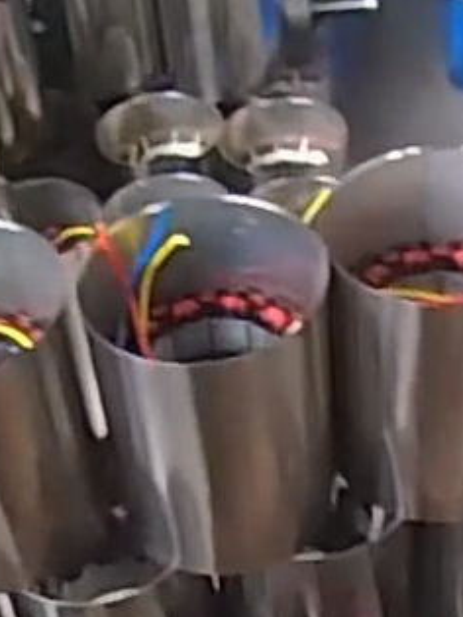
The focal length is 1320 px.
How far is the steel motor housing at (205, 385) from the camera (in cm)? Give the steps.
Edges: (202, 196), (210, 577)
Real span: about 20.2 cm
Apparent span = sqrt((210 - 202)^2 + (577 - 196)^2) = 381 px
Depth = focal length * real span / apparent span = 1320 * 20.2 / 381 = 70.0 cm
